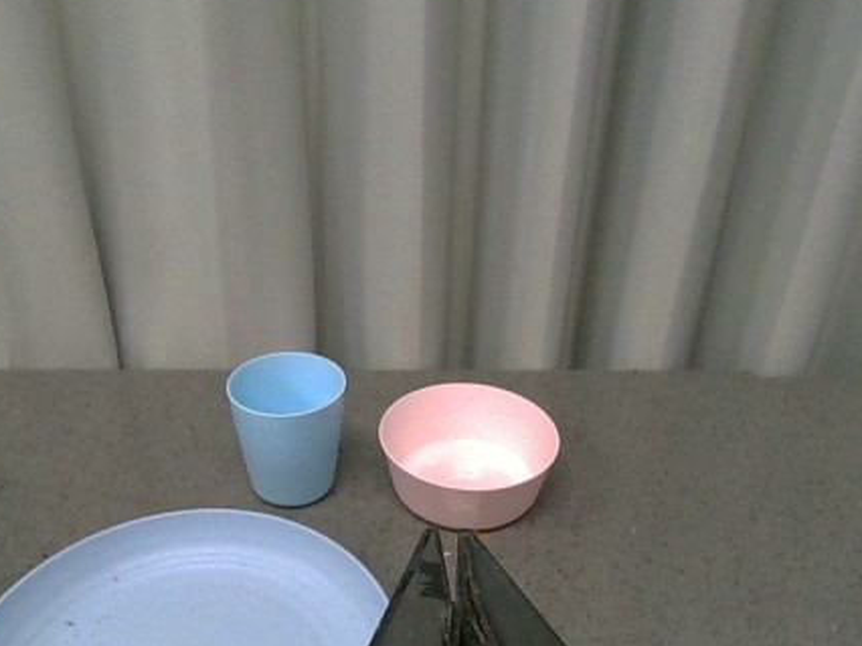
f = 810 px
The physical width of the light blue cup near column 286, row 393 comes out to 6.5 cm.
The physical length of the light blue cup near column 286, row 393 comes to roughly 10.3 cm.
In this image, the depth of the light blue cup near column 286, row 393 is roughly 55.6 cm.
From the lens, the pink bowl near column 470, row 448 is about 58.5 cm away.
